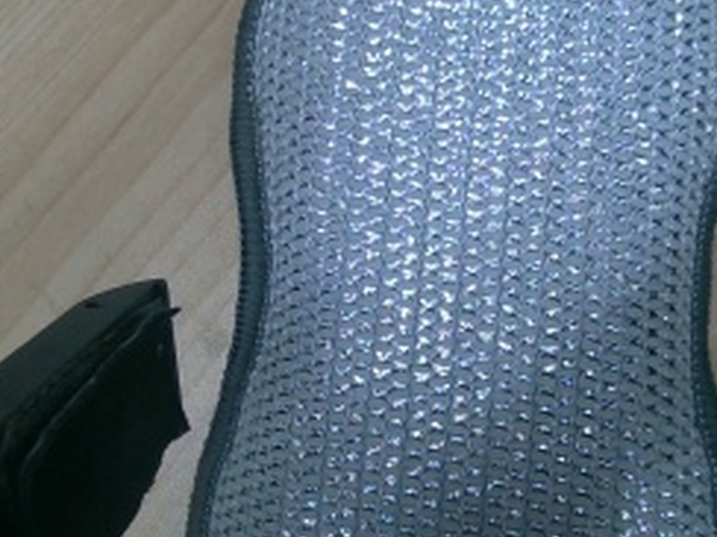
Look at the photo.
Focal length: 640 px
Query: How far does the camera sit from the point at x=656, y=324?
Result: It's about 92 millimeters away.
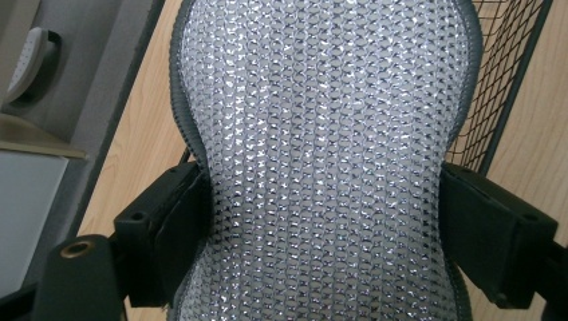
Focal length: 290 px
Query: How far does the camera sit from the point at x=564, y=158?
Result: It's about 192 millimeters away.
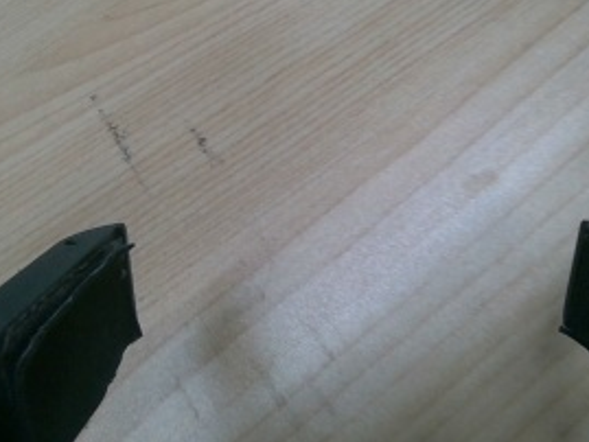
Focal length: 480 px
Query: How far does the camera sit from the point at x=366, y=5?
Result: It's about 149 millimeters away.
